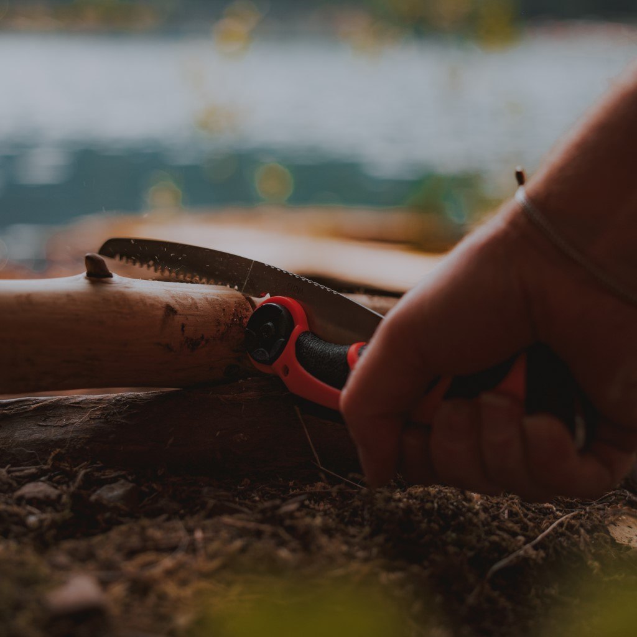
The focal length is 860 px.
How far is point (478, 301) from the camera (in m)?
0.353
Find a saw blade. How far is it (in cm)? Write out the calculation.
Location: (252, 284)
Edge pixels: (109, 240), (376, 324)
Apparent size = sqrt((376 - 109)^2 + (324 - 240)^2) = 280 px
Physical size ≈ 15.2 cm
Distance = focal length * physical size / apparent size = 860 * 15.2 / 280 = 46.7 cm
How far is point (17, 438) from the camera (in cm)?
42.1
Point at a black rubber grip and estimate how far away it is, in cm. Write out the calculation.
Location: (538, 388)
Edge pixels: (296, 352), (589, 400)
Apparent size = sqrt((589 - 296)^2 + (400 - 352)^2) = 297 px
Physical size ≈ 12.7 cm
Distance = focal length * physical size / apparent size = 860 * 12.7 / 297 = 36.8 cm
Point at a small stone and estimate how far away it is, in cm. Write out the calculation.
Location: (76, 596)
Edge pixels: (46, 603), (103, 591)
Apparent size = sqrt((103 - 46)^2 + (603 - 591)^2) = 58 px
Physical size ≈ 2.0 cm
Distance = focal length * physical size / apparent size = 860 * 2.0 / 58 = 29.7 cm
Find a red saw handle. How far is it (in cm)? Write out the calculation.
Location: (335, 365)
Edge pixels: (246, 342), (592, 405)
Apparent size = sqrt((592 - 246)^2 + (405 - 342)^2) = 352 px
Physical size ≈ 17.2 cm
Distance = focal length * physical size / apparent size = 860 * 17.2 / 352 = 42.0 cm
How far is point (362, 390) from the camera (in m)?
0.373
